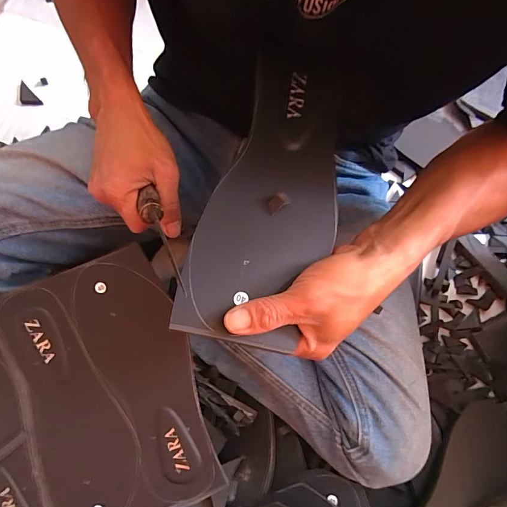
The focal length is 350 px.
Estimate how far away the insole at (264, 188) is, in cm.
26.6
